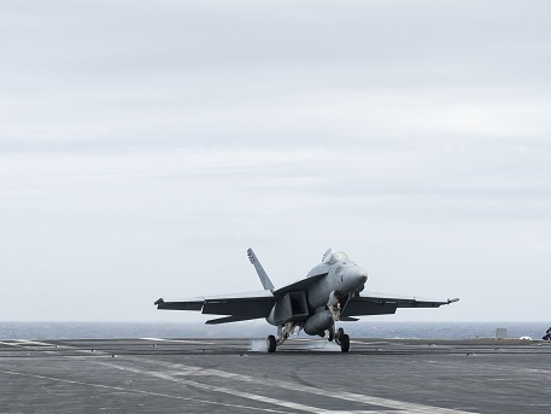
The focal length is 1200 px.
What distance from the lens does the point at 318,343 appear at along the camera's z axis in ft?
233

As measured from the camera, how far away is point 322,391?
27444 mm

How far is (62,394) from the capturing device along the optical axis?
86.8 feet

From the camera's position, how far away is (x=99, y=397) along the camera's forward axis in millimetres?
25355

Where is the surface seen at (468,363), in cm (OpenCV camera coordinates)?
(671, 551, 4250)

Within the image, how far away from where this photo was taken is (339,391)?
27.4 meters

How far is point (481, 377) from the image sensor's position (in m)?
33.9

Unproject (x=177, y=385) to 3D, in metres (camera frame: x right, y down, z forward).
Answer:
(-2.43, 4.45, 29.60)

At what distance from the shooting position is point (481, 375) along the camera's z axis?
34.6 m

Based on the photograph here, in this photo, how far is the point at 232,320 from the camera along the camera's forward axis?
201 feet

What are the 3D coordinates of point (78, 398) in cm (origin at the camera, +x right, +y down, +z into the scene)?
(-416, 406, 2499)

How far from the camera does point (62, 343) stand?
242 feet
